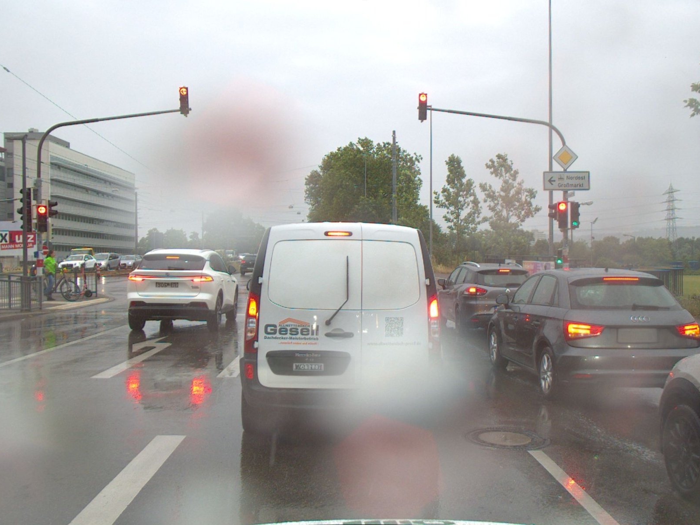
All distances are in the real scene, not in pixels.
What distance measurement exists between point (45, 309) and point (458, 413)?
17.5m

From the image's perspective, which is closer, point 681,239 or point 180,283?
point 180,283

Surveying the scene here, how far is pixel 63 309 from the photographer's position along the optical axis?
2028cm

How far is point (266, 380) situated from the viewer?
571 centimetres

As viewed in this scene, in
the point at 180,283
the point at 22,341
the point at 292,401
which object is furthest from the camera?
the point at 22,341

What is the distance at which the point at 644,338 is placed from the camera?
7.27 meters

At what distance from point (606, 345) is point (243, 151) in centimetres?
416

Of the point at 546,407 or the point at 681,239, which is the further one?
the point at 681,239

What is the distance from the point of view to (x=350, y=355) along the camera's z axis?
571 centimetres

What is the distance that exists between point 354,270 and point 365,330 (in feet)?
1.56

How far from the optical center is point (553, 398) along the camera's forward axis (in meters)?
7.55

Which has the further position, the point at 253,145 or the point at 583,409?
the point at 583,409

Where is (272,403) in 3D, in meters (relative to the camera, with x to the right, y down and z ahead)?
(-0.62, 1.07, 5.65)

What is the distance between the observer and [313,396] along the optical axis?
566 cm

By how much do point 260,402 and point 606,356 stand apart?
3.67m

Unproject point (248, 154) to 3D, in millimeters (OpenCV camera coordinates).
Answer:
(-825, -838, 5744)

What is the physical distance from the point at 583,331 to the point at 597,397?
0.66 metres

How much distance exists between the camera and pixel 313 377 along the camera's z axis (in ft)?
18.8

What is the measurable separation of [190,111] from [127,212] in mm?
9322

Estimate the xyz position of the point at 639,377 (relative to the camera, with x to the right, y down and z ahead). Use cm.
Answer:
(294, 111, 711)

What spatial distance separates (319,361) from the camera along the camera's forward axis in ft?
18.7

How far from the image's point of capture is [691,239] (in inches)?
865

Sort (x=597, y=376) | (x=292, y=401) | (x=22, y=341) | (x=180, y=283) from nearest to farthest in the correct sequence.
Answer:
(x=292, y=401), (x=597, y=376), (x=180, y=283), (x=22, y=341)
